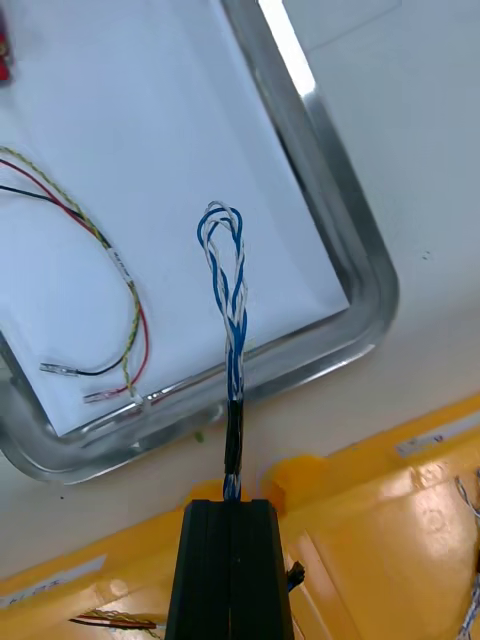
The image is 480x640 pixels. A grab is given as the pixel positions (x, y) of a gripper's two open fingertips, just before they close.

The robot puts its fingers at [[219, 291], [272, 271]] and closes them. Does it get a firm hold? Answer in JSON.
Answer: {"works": false, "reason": "slips"}

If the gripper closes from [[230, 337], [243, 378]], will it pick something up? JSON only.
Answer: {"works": true}

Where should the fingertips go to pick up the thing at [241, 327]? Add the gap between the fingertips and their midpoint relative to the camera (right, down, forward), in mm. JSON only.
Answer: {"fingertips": [[215, 273], [223, 372]], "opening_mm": 61, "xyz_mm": [-7, 3, 240]}

